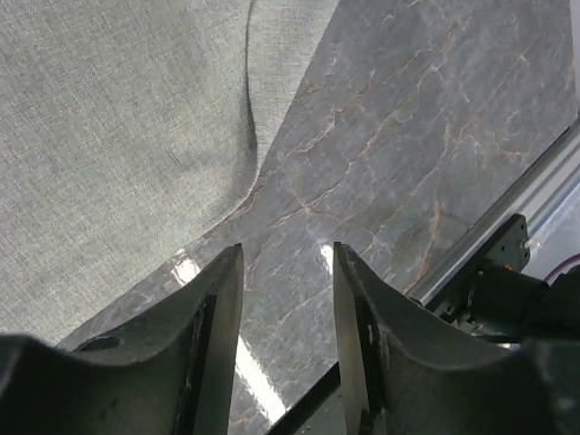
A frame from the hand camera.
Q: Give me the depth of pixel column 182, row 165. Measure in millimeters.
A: 265 millimeters
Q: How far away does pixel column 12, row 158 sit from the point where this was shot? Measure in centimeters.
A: 21.5 centimeters
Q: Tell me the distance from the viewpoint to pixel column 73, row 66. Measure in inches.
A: 8.7 inches
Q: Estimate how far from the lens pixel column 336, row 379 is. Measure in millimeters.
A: 395 millimeters
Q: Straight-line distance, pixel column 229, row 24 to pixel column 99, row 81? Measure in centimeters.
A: 8.1 centimeters
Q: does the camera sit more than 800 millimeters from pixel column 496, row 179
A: No
